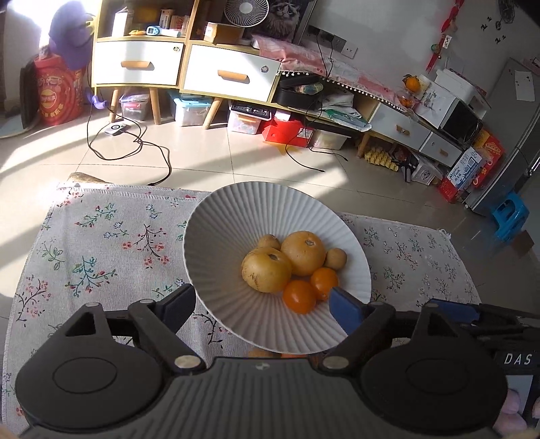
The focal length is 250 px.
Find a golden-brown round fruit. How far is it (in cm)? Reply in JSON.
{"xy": [302, 247], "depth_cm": 25.4}
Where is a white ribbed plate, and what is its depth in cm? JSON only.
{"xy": [227, 223], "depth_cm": 26.9}
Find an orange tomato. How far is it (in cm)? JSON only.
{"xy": [323, 279], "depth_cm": 24.0}
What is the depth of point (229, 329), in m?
0.180
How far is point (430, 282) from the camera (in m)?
0.350
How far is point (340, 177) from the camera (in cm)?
110.3
